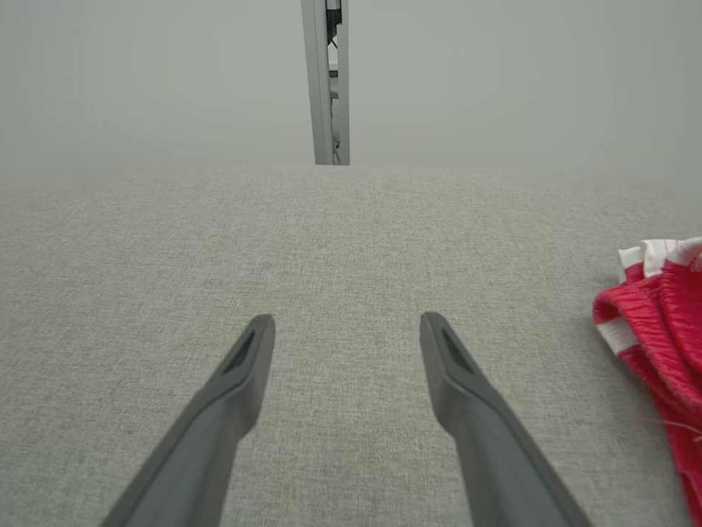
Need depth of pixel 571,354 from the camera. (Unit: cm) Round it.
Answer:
18 centimetres
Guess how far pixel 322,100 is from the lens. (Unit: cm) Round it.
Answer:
65 centimetres
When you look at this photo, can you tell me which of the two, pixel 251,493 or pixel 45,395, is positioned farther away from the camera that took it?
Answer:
pixel 45,395
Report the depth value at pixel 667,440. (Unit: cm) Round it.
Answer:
15 centimetres
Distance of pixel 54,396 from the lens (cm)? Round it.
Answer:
16 centimetres
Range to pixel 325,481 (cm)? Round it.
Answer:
13 centimetres
